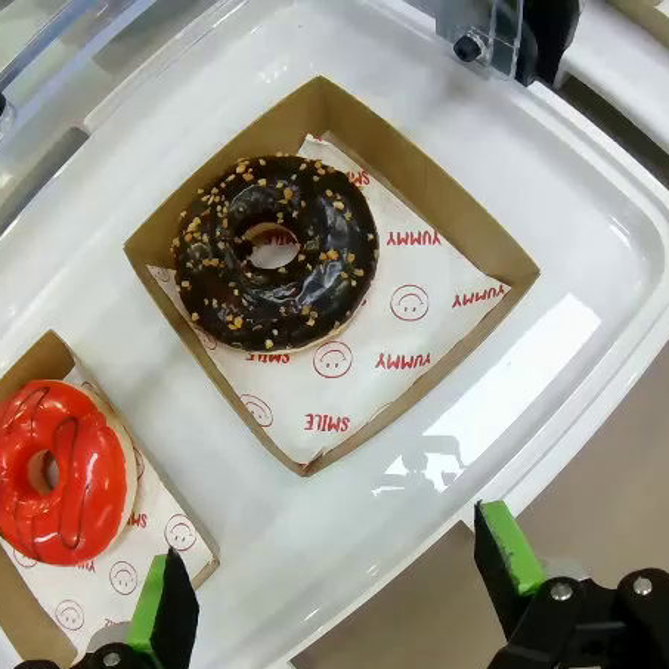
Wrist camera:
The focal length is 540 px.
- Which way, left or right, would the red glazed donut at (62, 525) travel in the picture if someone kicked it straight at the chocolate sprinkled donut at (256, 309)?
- Right
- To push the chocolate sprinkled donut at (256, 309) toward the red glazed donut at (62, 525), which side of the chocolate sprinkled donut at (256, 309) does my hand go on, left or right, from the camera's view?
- Right
